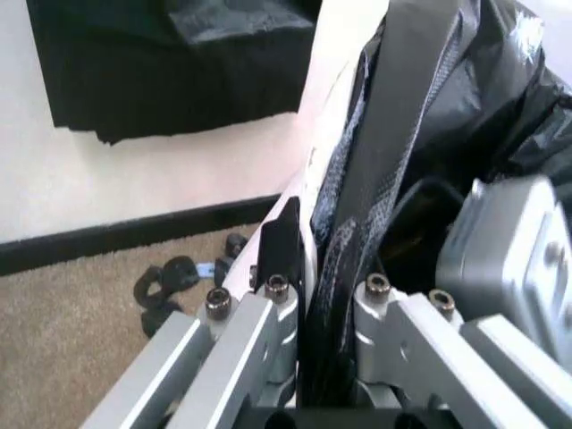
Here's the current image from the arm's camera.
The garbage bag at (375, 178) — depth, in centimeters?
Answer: 9.4 cm.
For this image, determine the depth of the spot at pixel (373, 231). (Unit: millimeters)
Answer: 91 mm.
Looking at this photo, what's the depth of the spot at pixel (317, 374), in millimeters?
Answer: 99 mm.
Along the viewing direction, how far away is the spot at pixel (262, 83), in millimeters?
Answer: 417 mm.
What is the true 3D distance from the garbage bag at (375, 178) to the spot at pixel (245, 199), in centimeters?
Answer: 52.8 cm.
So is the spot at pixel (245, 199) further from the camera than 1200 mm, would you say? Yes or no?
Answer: No.
